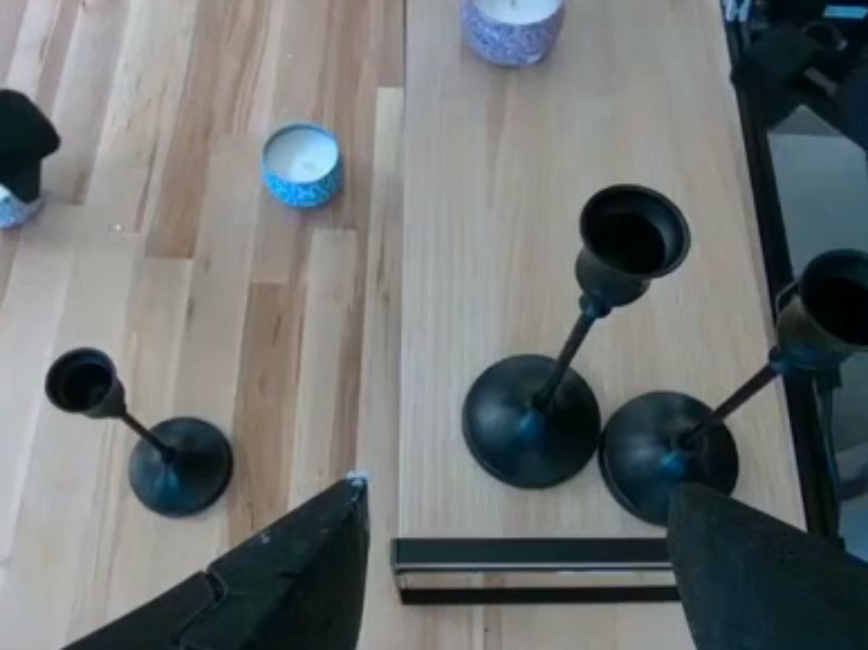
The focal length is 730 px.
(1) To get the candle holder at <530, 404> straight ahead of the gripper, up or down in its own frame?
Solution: Shift down.
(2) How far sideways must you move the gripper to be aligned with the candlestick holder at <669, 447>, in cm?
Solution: My estimate is 9cm right.
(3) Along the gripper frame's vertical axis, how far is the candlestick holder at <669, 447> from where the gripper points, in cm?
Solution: Move the gripper 8cm down.
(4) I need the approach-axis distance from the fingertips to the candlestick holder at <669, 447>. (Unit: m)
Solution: It's 0.22m.
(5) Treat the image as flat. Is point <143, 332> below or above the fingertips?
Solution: In the image, point <143, 332> is above the fingertips.
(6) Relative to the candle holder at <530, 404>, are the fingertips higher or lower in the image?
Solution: In the image, the fingertips appear lower than the candle holder at <530, 404>.
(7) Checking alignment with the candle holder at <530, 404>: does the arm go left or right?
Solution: For the candle holder at <530, 404>, it's right.
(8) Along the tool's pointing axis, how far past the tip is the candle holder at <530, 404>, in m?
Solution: 0.23m forward.
